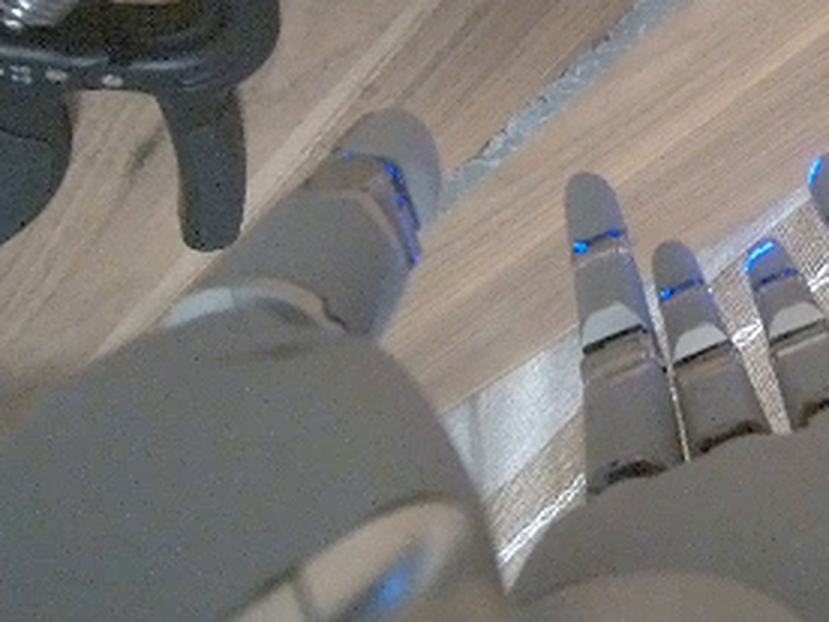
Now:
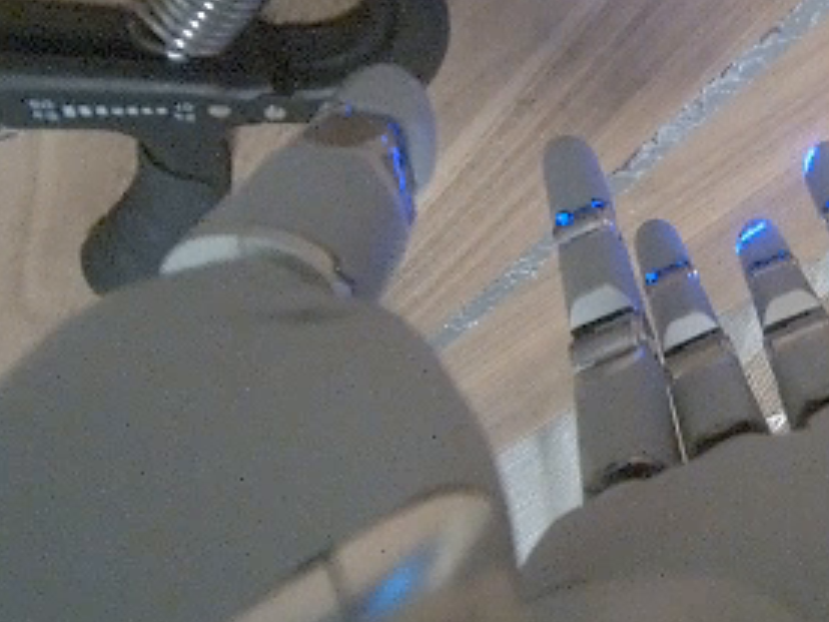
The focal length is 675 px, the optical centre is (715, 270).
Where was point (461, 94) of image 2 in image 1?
[304, 77]
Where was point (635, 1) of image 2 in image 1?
[466, 5]
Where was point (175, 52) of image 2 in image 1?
[12, 20]
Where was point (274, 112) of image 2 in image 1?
[112, 80]
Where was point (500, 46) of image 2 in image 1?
[340, 36]
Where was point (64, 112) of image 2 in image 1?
out of view
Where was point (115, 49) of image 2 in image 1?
out of view
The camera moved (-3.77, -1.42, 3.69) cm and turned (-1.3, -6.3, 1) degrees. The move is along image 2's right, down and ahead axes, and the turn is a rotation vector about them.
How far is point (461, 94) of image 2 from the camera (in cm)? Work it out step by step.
In image 1: (304, 77)
Lens distortion: small, but non-square pixels can throw off triangulation
Depth ≈ 21.2 cm
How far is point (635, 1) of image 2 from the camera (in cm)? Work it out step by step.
In image 1: (466, 5)
Lens distortion: small, but non-square pixels can throw off triangulation
Depth ≈ 20.3 cm
